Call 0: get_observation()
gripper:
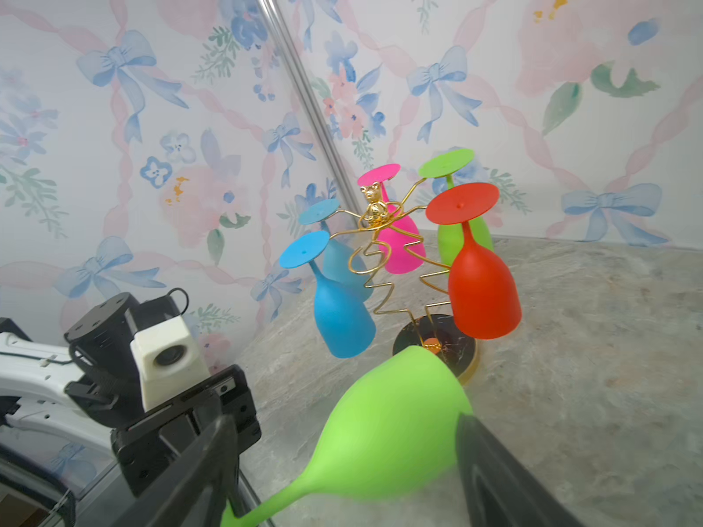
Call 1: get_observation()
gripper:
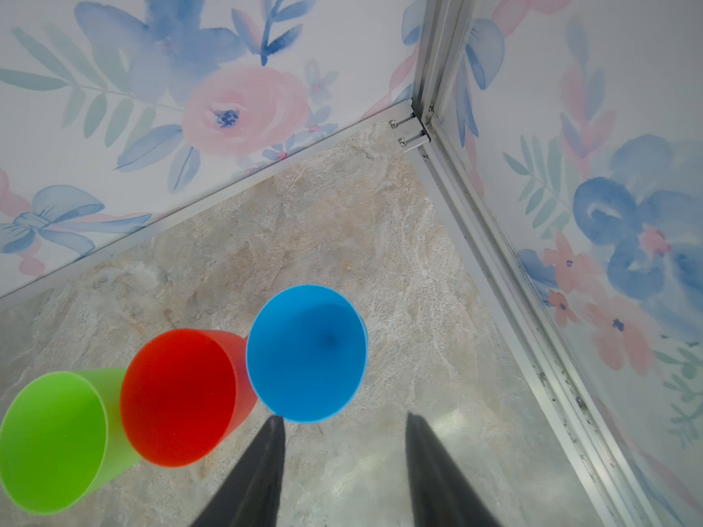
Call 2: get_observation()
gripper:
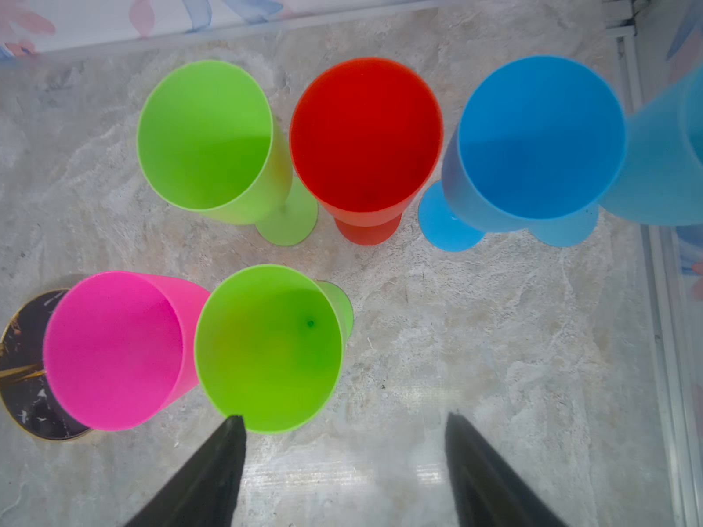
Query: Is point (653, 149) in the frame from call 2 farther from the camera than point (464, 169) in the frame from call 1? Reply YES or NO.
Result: NO
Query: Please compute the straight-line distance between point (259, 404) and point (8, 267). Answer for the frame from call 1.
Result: approximately 374 mm
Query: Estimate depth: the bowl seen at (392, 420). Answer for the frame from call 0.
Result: approximately 192 mm
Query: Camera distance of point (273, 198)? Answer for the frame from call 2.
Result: approximately 200 mm
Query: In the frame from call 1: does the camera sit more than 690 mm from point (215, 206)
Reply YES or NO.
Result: NO
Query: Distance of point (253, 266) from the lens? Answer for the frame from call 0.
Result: approximately 851 mm
